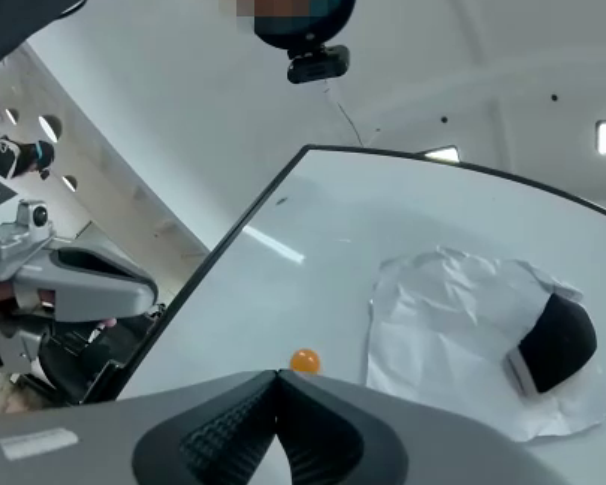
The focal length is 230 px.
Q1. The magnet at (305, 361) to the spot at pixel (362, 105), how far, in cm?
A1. 253.7 centimetres

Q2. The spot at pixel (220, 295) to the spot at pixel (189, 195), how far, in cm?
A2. 258.7 centimetres

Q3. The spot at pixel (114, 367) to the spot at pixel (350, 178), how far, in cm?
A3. 48.4 centimetres

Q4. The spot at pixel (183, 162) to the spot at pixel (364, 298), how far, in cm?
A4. 268.3 centimetres

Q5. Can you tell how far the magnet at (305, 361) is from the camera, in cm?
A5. 20.4 centimetres

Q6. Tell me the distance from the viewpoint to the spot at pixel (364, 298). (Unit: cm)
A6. 25.1 centimetres

